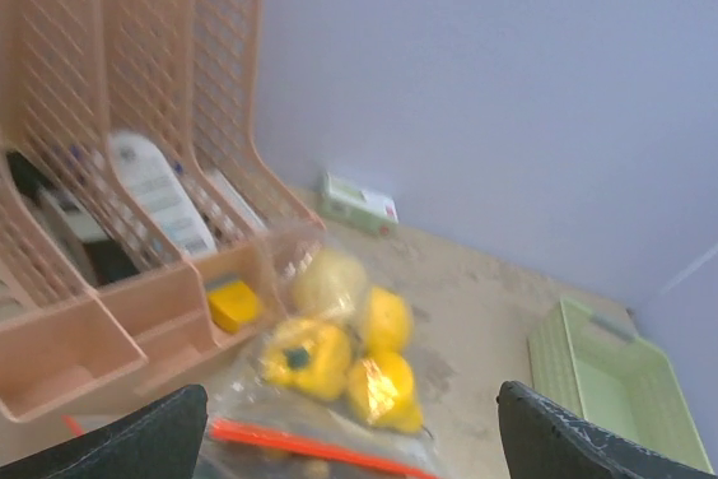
left or right: which way must the red zip strip @ [223, 429] shift to be centred horizontally in the frame?

Right.

are the fingers sitting to the left of the yellow pepper @ [308, 350]?

No.

As seen in the frame, should the yellow pepper @ [308, 350] be carried up or down to reach the red zip strip @ [223, 429]?

Down.

Moving the gripper 4 cm ahead, are its fingertips carried past the red zip strip @ [223, 429]?

No.

